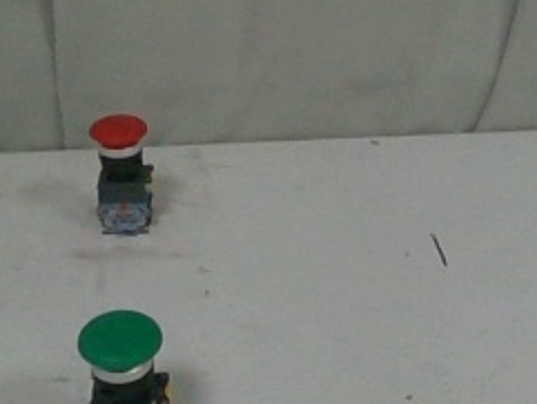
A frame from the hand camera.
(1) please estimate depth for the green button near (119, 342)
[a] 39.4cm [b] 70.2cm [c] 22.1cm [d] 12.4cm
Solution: a
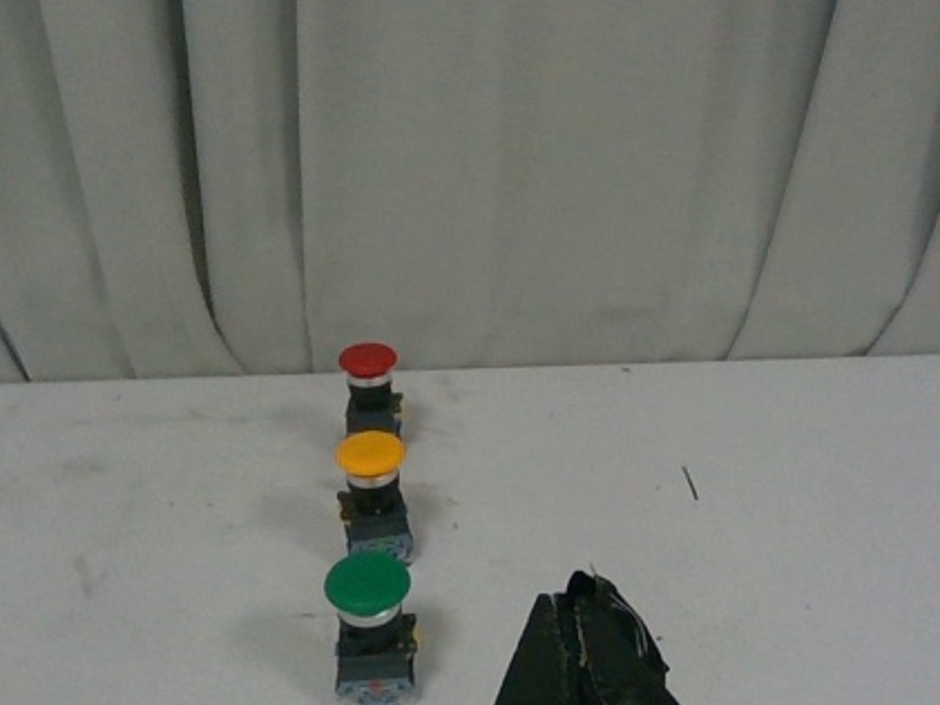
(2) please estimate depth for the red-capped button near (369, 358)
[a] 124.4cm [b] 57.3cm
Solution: b
